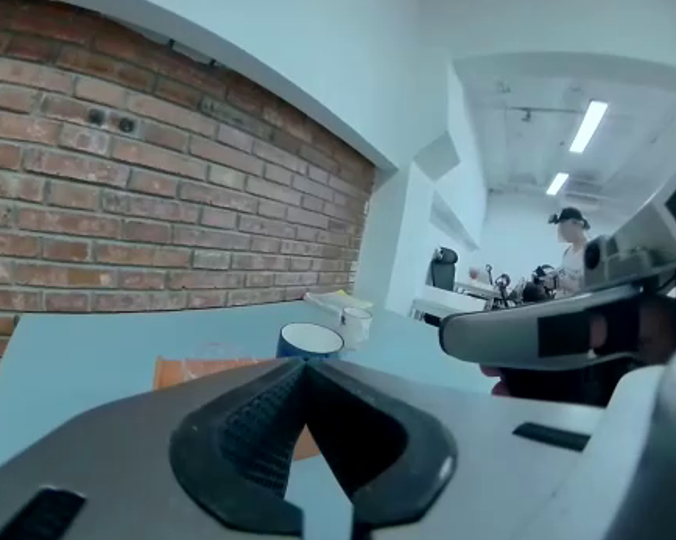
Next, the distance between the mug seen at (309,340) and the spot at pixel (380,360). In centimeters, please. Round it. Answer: 37
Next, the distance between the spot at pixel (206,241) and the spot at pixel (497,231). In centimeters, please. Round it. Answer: 591
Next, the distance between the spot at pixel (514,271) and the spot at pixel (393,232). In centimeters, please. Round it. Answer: 507
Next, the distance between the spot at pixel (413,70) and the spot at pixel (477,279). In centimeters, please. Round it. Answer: 339
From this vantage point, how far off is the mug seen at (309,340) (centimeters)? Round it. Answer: 26
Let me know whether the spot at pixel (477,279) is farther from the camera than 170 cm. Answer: Yes.
